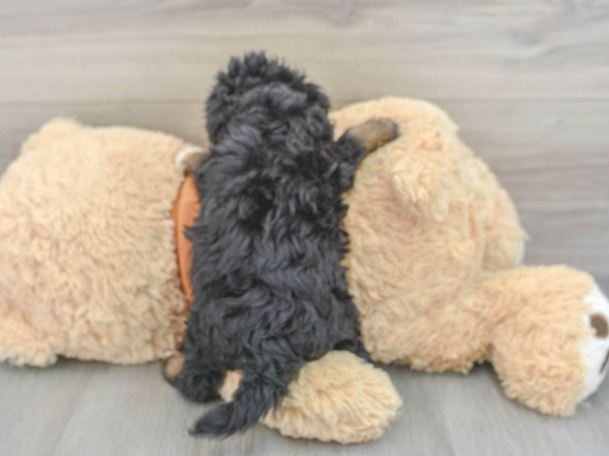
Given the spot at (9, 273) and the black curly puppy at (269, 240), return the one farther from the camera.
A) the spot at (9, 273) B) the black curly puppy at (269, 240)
A) the spot at (9, 273)
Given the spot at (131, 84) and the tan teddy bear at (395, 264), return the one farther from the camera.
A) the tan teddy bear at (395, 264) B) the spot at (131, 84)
B) the spot at (131, 84)
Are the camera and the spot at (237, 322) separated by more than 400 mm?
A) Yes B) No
A) Yes
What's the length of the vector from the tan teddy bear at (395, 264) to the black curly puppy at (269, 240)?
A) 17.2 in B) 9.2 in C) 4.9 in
C) 4.9 in
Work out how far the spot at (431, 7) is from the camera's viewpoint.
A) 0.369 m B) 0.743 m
B) 0.743 m
